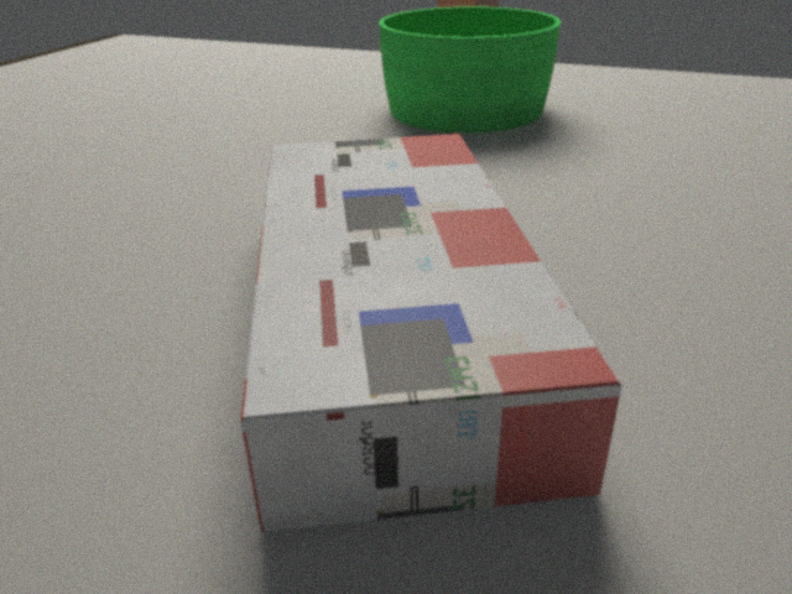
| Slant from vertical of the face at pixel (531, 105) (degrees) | 10 |
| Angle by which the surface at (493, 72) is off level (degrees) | 87 |
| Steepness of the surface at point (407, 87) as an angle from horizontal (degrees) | 84 |
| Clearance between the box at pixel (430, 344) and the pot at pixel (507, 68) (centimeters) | 13 |
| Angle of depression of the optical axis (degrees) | 31 |
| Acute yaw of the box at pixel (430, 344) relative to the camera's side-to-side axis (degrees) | 83 |
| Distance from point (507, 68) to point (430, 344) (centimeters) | 32 |
